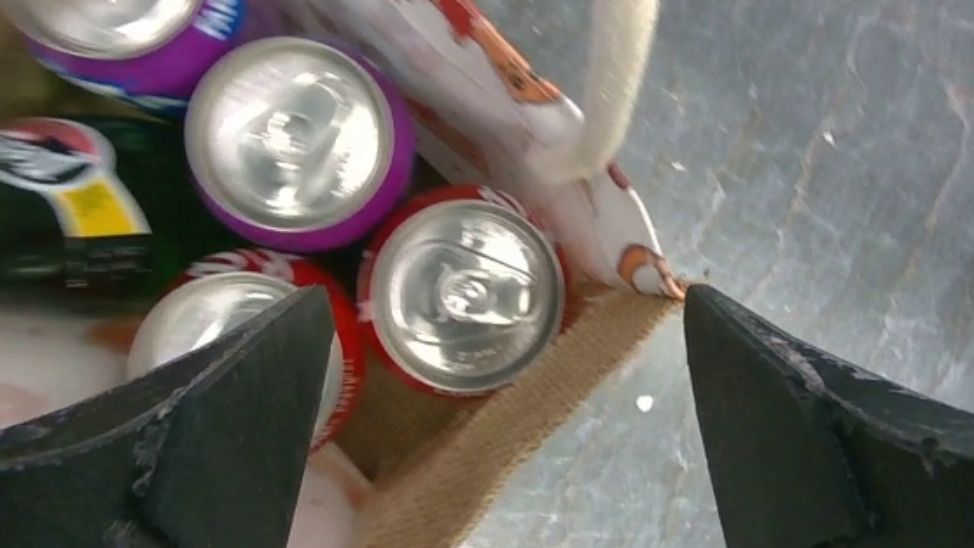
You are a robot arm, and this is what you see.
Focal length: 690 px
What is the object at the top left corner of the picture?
It is a purple drink can with a silver top.

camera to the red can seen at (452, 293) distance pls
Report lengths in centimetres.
around 18.9 cm

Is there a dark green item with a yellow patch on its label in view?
Yes, there is.

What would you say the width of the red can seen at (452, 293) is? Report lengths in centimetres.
around 5.4 cm

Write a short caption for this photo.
Drink cans in a fabric-lined container, seen between gripper fingers

